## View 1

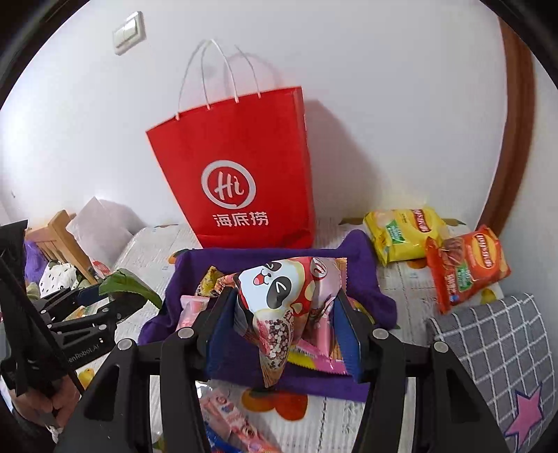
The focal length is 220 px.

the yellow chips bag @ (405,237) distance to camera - 31.9 centimeters
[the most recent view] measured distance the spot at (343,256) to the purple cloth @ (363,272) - 4.5 centimeters
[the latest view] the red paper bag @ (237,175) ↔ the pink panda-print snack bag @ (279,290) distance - 23.0 centimeters
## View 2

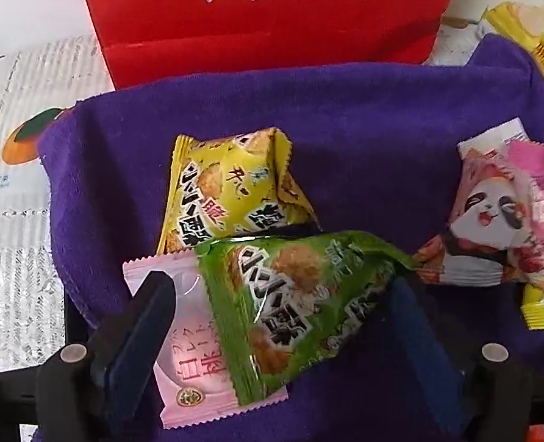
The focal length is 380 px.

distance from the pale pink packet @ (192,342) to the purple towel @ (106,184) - 9.0 centimeters
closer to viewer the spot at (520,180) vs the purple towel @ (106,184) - The spot at (520,180)
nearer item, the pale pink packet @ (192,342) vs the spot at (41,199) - The pale pink packet @ (192,342)
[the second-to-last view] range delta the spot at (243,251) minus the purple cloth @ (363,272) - 6.5 centimeters
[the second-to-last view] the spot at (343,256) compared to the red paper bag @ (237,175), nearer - The red paper bag @ (237,175)
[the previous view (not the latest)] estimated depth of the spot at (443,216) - 41.2 centimeters
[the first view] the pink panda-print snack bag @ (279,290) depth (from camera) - 9.3 centimeters
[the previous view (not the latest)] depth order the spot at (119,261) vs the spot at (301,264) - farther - The spot at (119,261)
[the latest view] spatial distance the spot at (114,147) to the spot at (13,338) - 11.9 centimeters
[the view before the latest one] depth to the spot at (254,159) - 26.7 centimeters
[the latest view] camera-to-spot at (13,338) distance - 15.7 centimeters
